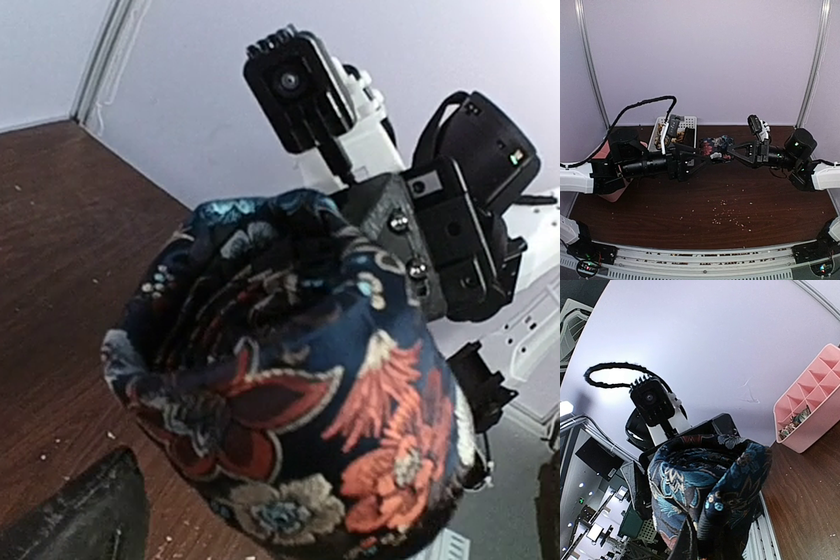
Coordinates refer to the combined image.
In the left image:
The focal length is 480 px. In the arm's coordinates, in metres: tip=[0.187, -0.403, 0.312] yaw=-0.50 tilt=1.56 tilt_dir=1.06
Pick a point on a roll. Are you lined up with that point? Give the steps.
Roll: pixel (298, 377)
Where the gripper would land if it went straight down: (343, 483)
Error right in the image ~ -0.025 m
Error up in the image ~ -0.008 m (measured parallel to the ground, though from here the point appears above the landing spot)
Image right, in the arm's axes = (cos(yaw), sin(yaw)) = (cos(-0.50), sin(-0.50)) = (0.878, -0.479)
Image up, in the arm's axes = (-sin(yaw), cos(yaw)) = (0.479, 0.878)
Move = error right * image right + error up * image up = -0.025 * (0.878, -0.479) + (-0.008) * (0.479, 0.878) = (-0.026, 0.005) m
New position = tip + move = (0.187, -0.403) + (-0.026, 0.005) = (0.161, -0.398) m
Distance to move = sqrt((-0.026)**2 + 0.005**2) = 0.026 m
Lined up (within 0.02 m)? 0.026 >= 0.02, so no
